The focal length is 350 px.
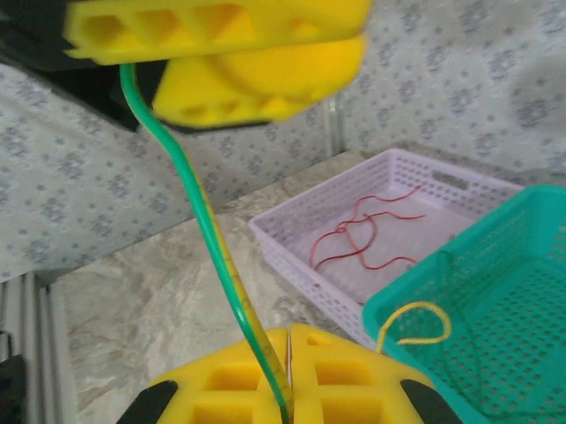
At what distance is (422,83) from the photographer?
0.65m

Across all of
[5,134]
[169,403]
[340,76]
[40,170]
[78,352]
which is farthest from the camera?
[40,170]

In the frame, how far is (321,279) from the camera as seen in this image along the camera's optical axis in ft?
1.31

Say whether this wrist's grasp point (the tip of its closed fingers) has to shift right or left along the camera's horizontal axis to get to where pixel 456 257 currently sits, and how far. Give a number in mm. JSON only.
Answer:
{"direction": "right", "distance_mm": 191}

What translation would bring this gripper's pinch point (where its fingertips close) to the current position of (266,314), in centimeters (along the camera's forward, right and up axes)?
(38.0, -2.5, -10.4)

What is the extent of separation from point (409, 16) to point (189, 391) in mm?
716

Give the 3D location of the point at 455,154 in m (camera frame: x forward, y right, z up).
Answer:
(0.648, 0.324, 0.110)

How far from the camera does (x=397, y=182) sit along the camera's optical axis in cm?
67.5

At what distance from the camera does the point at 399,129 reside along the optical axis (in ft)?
2.42

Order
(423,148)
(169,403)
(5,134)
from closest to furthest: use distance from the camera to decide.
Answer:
(169,403)
(5,134)
(423,148)

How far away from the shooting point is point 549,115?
496mm

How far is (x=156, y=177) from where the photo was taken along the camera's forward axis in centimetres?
69.1

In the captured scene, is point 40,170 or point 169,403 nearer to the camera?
point 169,403

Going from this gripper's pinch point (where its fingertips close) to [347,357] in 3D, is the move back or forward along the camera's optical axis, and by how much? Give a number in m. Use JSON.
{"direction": "back", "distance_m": 0.021}

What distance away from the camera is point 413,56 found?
2.098 ft

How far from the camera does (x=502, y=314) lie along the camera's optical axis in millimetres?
417

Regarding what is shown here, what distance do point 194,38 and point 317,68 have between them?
32mm

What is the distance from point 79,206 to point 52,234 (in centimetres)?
6.9

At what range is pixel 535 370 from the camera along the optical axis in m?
0.36

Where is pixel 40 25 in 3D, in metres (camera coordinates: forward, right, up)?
(0.065, -0.046, 0.035)

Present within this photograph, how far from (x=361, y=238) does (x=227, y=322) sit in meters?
0.25

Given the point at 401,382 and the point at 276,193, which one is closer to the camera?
the point at 401,382

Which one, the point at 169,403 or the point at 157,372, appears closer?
the point at 169,403

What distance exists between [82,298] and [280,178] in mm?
501

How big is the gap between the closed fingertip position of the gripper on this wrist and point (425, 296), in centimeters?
31.8

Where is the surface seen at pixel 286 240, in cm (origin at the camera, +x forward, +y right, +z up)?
(57.6, 0.3, -4.7)
